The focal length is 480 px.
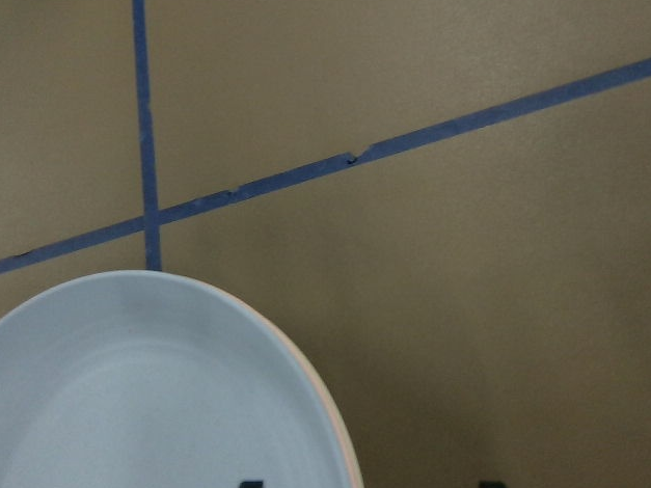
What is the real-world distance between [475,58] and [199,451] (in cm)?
24.9

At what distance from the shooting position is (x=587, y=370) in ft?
0.68

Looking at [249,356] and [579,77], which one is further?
[579,77]

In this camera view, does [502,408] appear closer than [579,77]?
Yes

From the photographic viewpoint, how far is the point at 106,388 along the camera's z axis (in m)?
0.25

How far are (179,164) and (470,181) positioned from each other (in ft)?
0.57

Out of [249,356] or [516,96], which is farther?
[516,96]

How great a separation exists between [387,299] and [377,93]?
120 mm

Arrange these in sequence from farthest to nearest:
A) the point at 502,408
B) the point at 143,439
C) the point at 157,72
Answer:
1. the point at 157,72
2. the point at 143,439
3. the point at 502,408

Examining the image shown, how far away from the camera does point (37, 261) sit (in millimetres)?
307

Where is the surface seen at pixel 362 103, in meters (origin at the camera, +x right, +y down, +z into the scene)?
(0.022, -0.081, 0.276)

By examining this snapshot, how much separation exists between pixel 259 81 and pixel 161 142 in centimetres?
7.4

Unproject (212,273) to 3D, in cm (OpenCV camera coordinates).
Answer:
(-6.3, 1.7, 26.9)

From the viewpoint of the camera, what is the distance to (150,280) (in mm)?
229

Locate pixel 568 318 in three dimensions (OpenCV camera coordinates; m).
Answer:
(0.109, 0.033, 0.215)

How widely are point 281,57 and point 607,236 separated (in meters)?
0.21

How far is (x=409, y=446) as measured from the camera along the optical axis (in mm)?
216

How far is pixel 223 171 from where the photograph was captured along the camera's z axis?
0.29 m

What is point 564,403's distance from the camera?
8.09 inches

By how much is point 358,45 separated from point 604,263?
7.20 inches

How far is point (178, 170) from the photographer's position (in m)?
0.30

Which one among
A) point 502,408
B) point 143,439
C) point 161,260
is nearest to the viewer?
point 502,408

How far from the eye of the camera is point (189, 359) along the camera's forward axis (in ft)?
0.79
